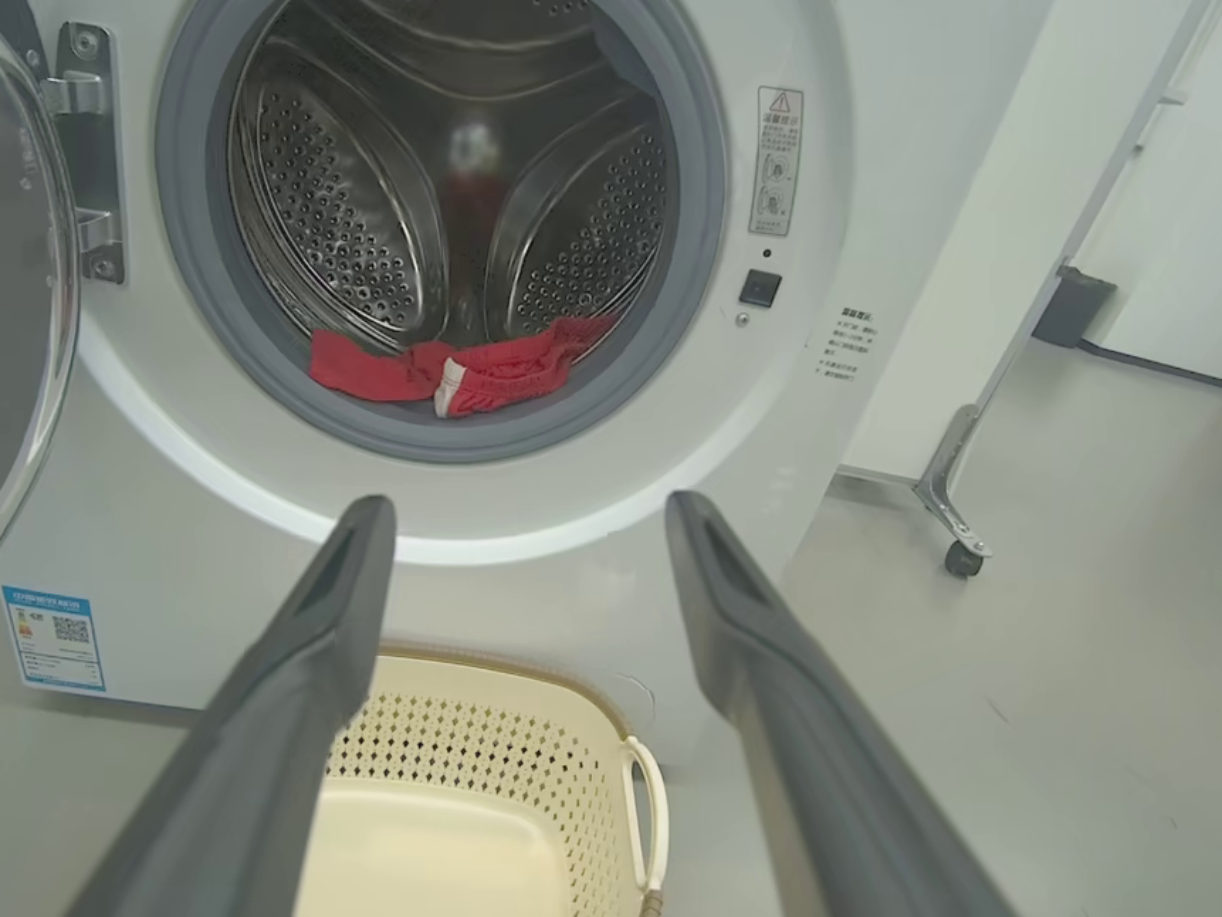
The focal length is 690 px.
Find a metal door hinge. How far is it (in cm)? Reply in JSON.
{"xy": [78, 91], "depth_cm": 35.3}
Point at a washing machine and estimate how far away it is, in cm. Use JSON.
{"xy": [329, 162], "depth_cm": 69.4}
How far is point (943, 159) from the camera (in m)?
0.380
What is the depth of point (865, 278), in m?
0.409
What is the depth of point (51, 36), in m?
0.345
